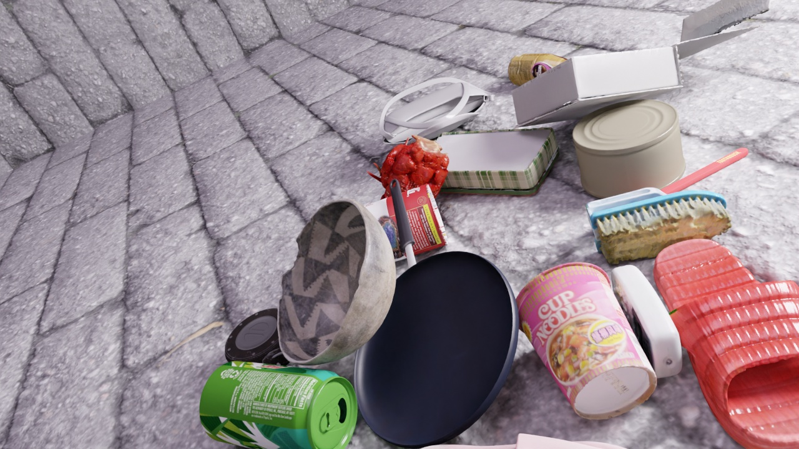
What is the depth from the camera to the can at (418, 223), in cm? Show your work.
Edges: (366, 208), (429, 186)
Actual size across the view ≈ 8.9 cm
Size in the image = √((429 − 366)² + (208 − 186)²) = 67 px
Focal length ≈ 570 px
Distance from the camera = focal length × actual size ÷ size in the image = 570 × 8.9 ÷ 67 = 75.7 cm
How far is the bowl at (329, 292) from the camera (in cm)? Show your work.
Edges: (349, 200), (326, 363)
Actual size across the view ≈ 17.6 cm
Size in the image = √((349 − 326)² + (363 − 200)²) = 165 px
Distance from the camera = focal length × actual size ÷ size in the image = 570 × 17.6 ÷ 165 = 60.8 cm
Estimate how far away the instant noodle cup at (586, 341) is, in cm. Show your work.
Edges: (550, 268), (621, 414)
Actual size across the view ≈ 14.2 cm
Size in the image = √((621 − 550)² + (414 − 268)²) = 162 px
Distance from the camera = focal length × actual size ÷ size in the image = 570 × 14.2 ÷ 162 = 50.0 cm
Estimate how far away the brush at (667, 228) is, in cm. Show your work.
Edges: (594, 241), (726, 210)
Actual size across the view ≈ 14.7 cm
Size in the image = √((726 − 594)² + (241 − 210)²) = 136 px
Distance from the camera = focal length × actual size ÷ size in the image = 570 × 14.7 ÷ 136 = 61.6 cm
